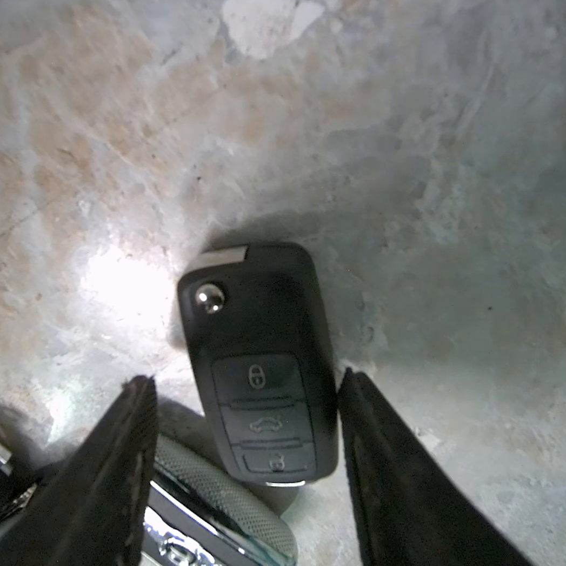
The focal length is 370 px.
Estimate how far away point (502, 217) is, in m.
0.091
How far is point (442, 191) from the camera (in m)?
0.090
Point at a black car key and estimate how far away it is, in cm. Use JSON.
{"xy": [249, 290], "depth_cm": 8.5}
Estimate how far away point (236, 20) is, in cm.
8.2
